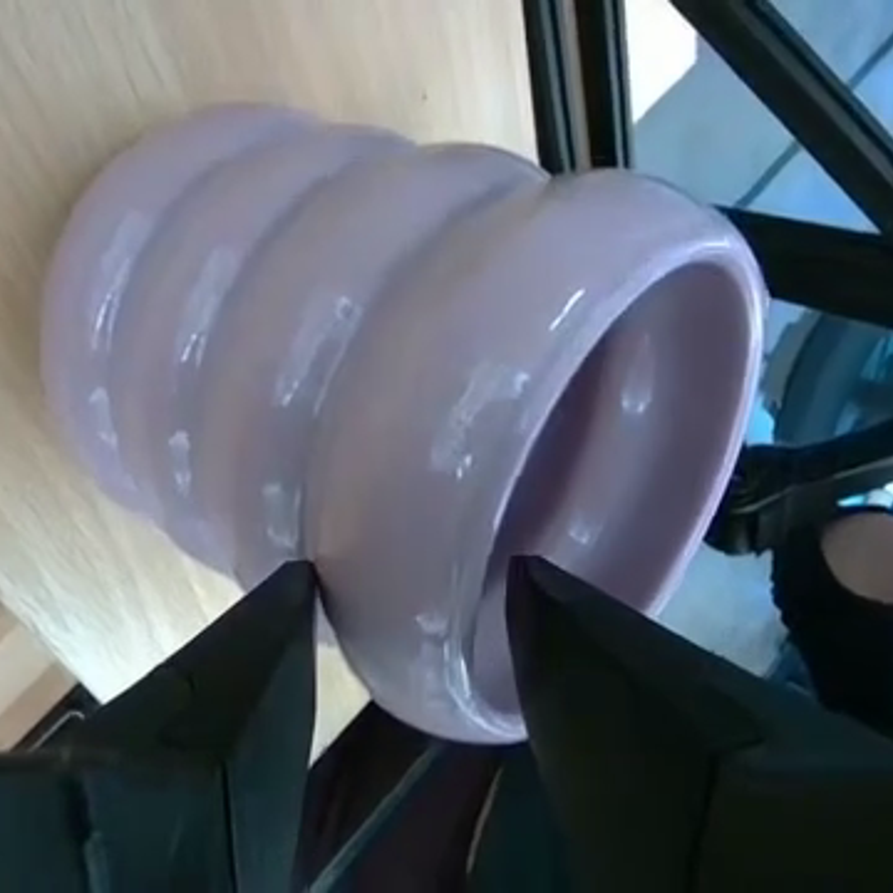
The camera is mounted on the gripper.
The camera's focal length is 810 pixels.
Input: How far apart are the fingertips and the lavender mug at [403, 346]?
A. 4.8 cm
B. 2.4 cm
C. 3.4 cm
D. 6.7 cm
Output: C
